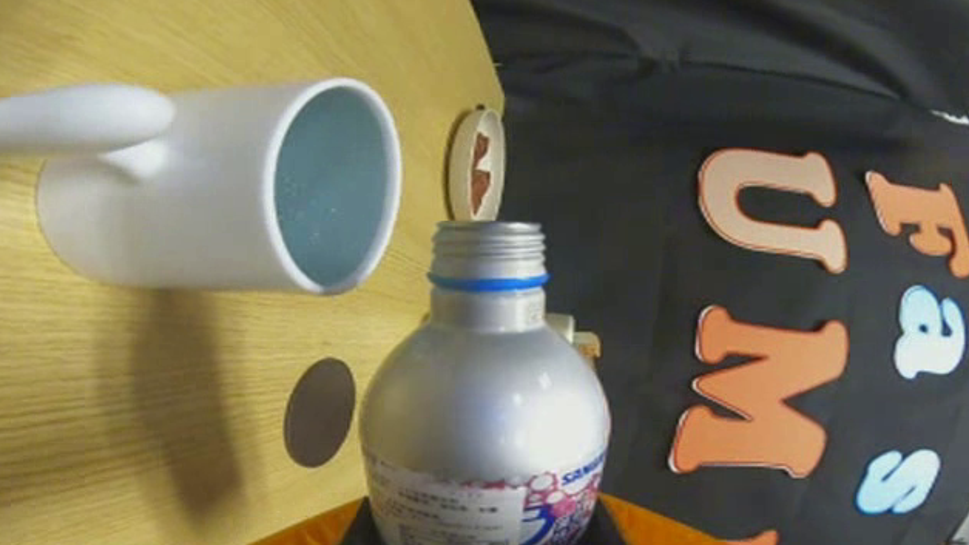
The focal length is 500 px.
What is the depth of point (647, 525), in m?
0.12
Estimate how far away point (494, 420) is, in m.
0.11
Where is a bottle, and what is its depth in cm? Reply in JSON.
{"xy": [485, 433], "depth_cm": 10.6}
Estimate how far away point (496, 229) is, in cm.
11.2
